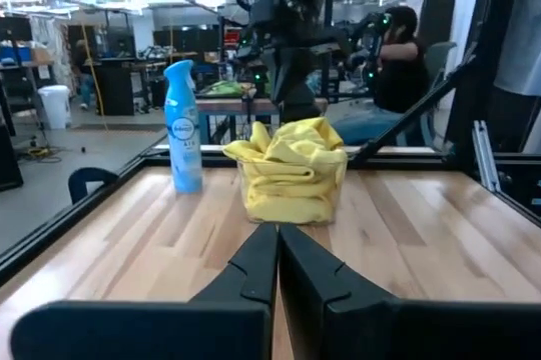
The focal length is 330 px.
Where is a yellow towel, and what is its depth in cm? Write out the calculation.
Pixel: (293, 163)
Edge pixels: (242, 175), (344, 167)
Size in the image = √((344 - 242)² + (175 - 167)²) = 102 px
Physical size ≈ 15.5 cm
Distance = focal length × physical size / size in the image = 330 × 15.5 / 102 = 50.1 cm
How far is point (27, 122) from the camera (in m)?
4.61
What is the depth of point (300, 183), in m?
0.49
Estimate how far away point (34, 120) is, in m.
4.63
